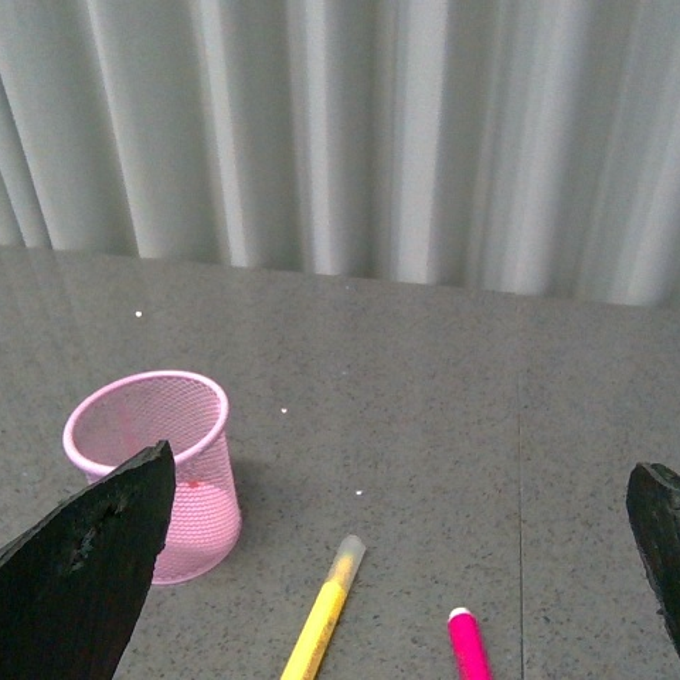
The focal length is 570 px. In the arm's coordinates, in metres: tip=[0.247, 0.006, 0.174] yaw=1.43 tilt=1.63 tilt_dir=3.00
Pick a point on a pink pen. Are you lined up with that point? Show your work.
Pink pen: at (469, 645)
Spot straight below the gripper: below the image
Error right in the image ≈ 0.043 m
Error up in the image ≈ 0.110 m
Image right, in the arm's axes = (cos(yaw), sin(yaw)) = (cos(1.43), sin(1.43)) = (0.140, 0.990)
Image up, in the arm's axes = (-sin(yaw), cos(yaw)) = (-0.990, 0.140)
Move = error right · image right + error up · image up = 0.043 · (0.140, 0.990) + 0.110 · (-0.990, 0.140) = (-0.103, 0.058) m
Target = tip + move = (0.247, 0.006) + (-0.103, 0.058) = (0.144, 0.064) m
Length of the move = √((-0.103)² + 0.058²) = 0.118 m
Lined up (within 0.02 m)? 0.118 ≥ 0.02, so no
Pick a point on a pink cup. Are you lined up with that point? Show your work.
Pink cup: at (204, 527)
Spot straight below the gripper: below the image
Error right in the image ≈ -0.103 m
Error up in the image ≈ 0.165 m
Image right, in the arm's axes = (cos(yaw), sin(yaw)) = (cos(1.43), sin(1.43)) = (0.140, 0.990)
Image up, in the arm's axes = (-sin(yaw), cos(yaw)) = (-0.990, 0.140)
Move = error right · image right + error up · image up = -0.103 · (0.140, 0.990) + 0.165 · (-0.990, 0.140) = (-0.178, -0.079) m
Target = tip + move = (0.247, 0.006) + (-0.178, -0.079) = (0.069, -0.073) m
Length of the move = √((-0.178)² + (-0.079)²) = 0.195 m
Lined up (within 0.02 m)? 0.195 ≥ 0.02, so no
